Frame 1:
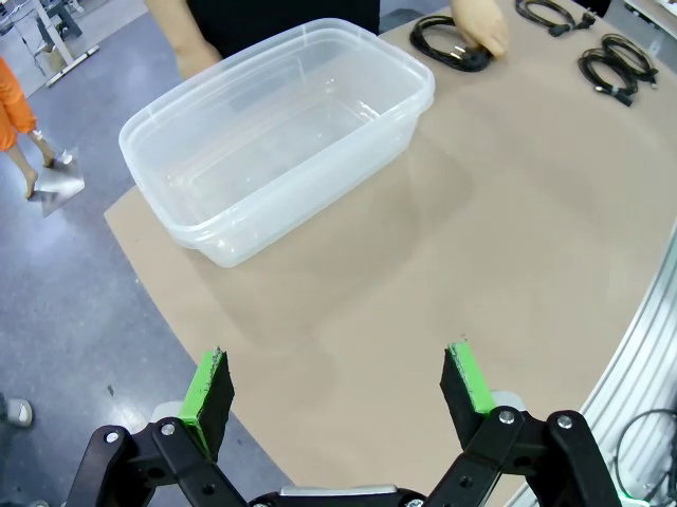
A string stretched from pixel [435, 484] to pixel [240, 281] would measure 29.7 cm.
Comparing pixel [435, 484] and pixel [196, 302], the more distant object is pixel [196, 302].
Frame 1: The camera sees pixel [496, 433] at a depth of 8.7 cm.
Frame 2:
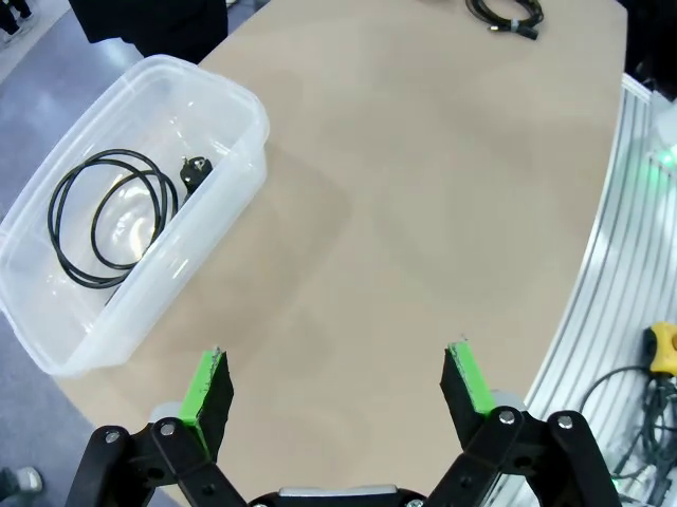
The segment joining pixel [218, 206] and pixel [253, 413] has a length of 21.0 cm.
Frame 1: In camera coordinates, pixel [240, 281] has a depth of 41.7 cm.
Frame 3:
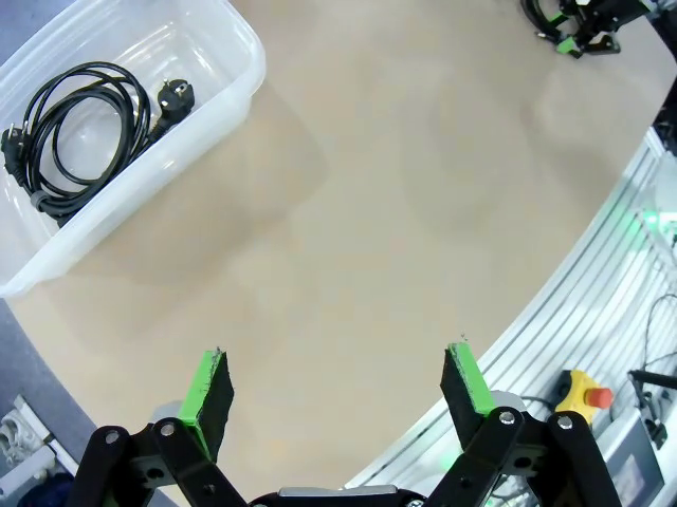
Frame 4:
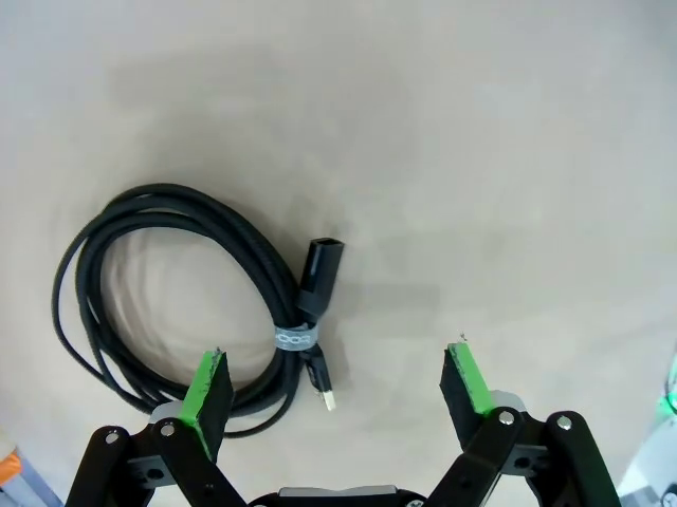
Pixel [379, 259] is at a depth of 16.6 cm.
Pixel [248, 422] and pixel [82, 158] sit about 17.3 cm from each other.
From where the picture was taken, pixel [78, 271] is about 16.5 cm away.
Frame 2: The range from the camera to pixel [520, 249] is 40.1 cm.
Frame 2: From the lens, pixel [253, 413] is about 36.1 cm away.
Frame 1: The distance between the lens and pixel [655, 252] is 41.4 cm.
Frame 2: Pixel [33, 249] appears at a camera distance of 36.0 cm.
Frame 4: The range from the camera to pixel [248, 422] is 20.8 cm.
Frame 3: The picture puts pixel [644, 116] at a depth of 47.7 cm.
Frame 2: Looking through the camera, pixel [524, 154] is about 43.8 cm away.
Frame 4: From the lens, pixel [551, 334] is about 17.4 cm away.
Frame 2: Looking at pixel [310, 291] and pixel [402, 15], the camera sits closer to pixel [310, 291].
